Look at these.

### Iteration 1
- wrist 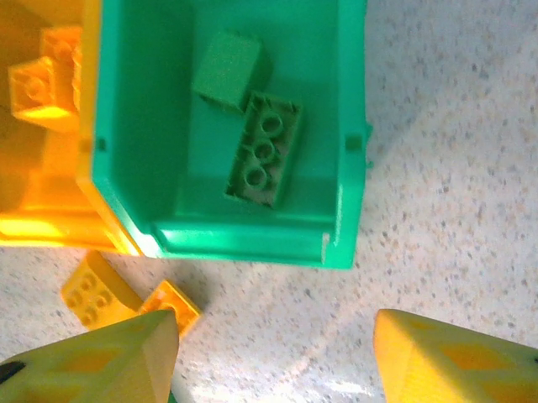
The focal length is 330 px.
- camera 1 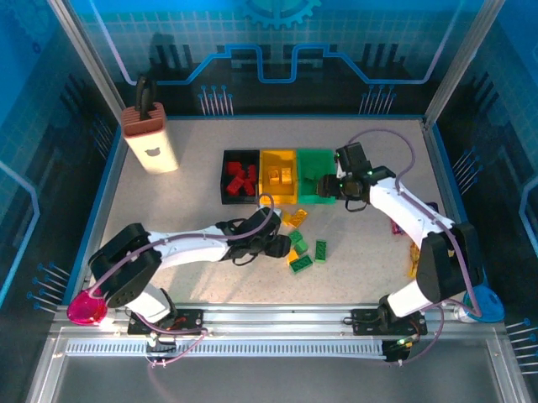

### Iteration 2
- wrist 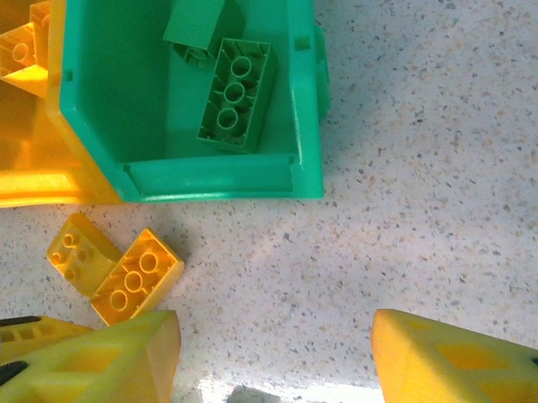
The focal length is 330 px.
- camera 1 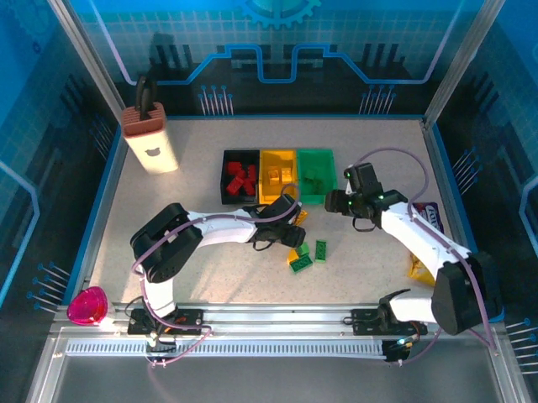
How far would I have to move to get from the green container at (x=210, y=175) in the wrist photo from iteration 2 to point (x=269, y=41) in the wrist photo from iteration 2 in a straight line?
4.0 in.
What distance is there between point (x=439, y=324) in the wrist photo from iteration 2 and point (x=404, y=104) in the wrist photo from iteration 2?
5.8 in.
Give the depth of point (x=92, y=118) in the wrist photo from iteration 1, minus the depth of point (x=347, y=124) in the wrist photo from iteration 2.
-1.8 in.
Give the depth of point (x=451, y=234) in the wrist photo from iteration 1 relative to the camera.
7.4 in.
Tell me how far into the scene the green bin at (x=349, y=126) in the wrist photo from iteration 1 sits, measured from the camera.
5.0 in.
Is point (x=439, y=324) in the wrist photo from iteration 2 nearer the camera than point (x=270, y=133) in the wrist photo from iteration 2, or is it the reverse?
Point (x=439, y=324) in the wrist photo from iteration 2.
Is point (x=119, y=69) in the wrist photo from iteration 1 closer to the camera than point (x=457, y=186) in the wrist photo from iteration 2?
Yep.
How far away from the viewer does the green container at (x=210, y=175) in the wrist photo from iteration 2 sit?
6.9 in.
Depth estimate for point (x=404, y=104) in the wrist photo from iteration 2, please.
7.5 in.
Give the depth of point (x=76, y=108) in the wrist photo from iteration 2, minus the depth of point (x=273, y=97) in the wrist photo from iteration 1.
-1.4 in.
